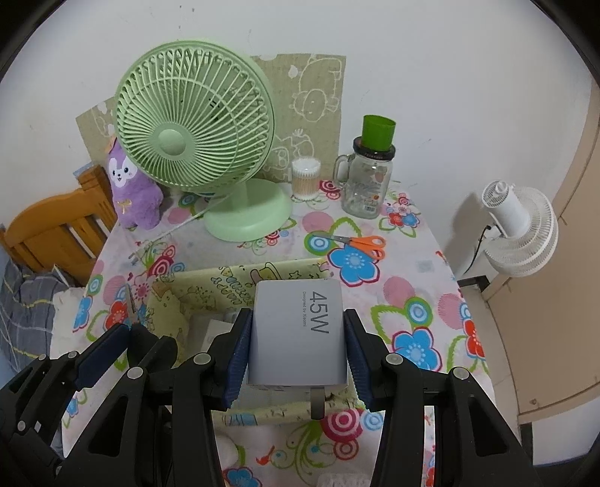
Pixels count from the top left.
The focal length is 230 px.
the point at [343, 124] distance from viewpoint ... 0.408 meters.
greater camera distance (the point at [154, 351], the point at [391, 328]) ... The point at [391, 328].
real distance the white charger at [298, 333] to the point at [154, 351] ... 0.078 meters.
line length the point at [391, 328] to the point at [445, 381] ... 0.238 meters.
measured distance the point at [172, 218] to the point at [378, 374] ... 0.484 meters.
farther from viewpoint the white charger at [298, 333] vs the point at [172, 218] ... The point at [172, 218].
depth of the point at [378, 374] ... 0.070 meters.
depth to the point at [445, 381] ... 0.064 meters.
